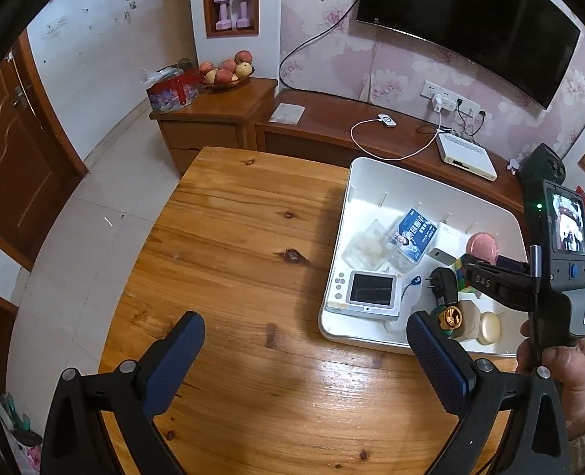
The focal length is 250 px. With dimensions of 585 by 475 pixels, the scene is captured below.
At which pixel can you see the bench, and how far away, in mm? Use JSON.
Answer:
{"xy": [231, 232], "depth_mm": 344}

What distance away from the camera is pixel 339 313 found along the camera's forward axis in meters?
0.286

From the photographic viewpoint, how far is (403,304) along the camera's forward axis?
27.5 centimetres

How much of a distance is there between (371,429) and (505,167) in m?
1.475

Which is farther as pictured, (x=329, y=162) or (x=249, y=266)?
(x=329, y=162)

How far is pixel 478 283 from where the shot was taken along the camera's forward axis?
157mm

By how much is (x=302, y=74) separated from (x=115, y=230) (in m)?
1.277

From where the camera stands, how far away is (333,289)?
0.283 metres

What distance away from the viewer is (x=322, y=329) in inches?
8.87

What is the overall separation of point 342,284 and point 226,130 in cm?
82.6

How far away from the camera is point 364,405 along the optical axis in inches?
9.06

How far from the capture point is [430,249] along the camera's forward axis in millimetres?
328

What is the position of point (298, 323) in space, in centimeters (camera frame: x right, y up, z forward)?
(0.6, -10.3, 28.3)

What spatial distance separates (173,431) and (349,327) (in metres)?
0.261

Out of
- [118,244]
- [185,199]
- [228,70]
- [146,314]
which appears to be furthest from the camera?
[118,244]

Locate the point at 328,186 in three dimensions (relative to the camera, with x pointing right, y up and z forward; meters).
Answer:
(0.059, 0.084, 0.395)

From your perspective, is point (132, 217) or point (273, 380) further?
point (132, 217)

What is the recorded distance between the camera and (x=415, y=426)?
20.9 cm
